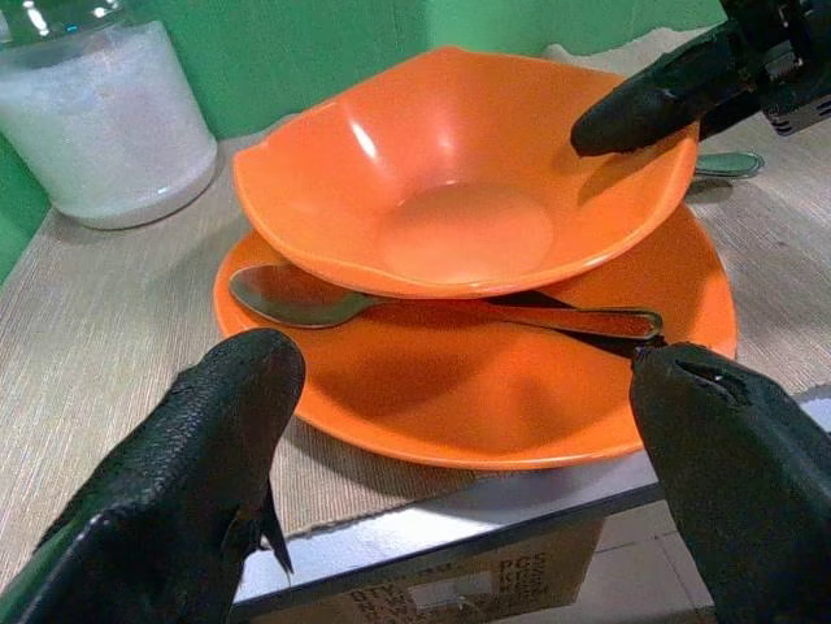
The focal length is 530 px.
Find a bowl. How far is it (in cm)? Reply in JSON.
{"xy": [434, 181], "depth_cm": 28.7}
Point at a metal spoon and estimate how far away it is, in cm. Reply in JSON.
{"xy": [278, 291], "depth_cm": 23.9}
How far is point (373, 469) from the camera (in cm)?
18.8
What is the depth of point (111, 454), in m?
0.063
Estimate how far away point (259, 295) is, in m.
0.237
